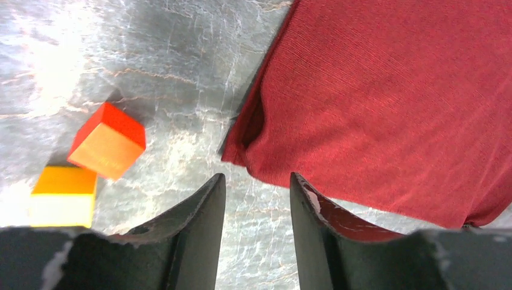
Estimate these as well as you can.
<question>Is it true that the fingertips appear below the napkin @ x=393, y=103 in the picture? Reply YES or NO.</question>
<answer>YES.</answer>
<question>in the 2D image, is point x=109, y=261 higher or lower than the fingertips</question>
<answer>Lower.</answer>
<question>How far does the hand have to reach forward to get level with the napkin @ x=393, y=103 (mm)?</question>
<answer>85</answer>
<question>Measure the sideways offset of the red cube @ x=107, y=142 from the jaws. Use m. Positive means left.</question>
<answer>0.070</answer>
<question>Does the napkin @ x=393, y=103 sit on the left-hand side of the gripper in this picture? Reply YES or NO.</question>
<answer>NO.</answer>
